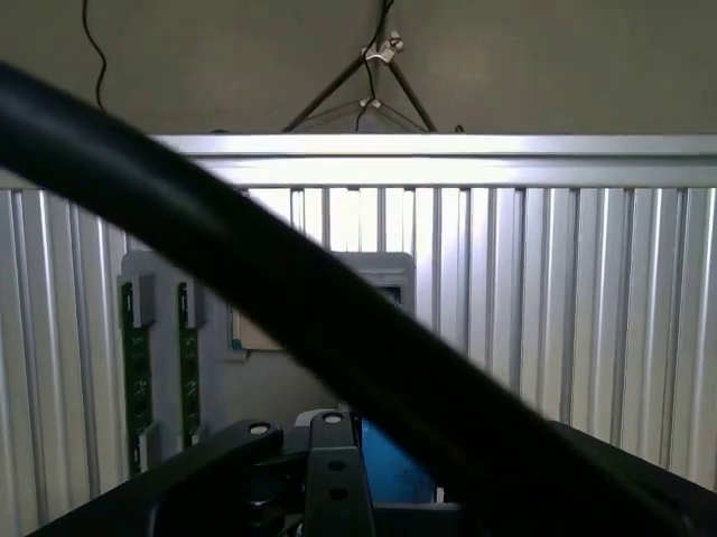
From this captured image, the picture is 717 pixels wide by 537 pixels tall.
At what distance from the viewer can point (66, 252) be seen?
0.315 meters

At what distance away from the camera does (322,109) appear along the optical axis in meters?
1.046

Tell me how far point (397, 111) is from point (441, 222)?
0.796m

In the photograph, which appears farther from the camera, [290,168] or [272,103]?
[272,103]

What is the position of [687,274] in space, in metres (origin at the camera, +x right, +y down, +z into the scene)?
(0.249, 0.001, 0.330)

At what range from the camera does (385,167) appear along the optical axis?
12.49 inches

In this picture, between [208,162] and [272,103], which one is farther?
[272,103]

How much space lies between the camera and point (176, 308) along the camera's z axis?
0.930 feet

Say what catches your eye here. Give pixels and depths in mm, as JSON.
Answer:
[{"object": "slatted table", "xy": [448, 169], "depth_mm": 319}]

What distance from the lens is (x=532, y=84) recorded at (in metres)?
1.147

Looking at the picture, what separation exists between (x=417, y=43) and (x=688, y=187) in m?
0.973

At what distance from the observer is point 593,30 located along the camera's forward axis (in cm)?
114.3

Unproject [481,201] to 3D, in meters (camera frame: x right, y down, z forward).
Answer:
(0.090, -0.052, 0.321)

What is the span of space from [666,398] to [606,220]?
0.481 ft

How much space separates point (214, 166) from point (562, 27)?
46.81 inches

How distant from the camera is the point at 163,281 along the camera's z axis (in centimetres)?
30.6

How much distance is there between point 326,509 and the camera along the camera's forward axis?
7.5 cm
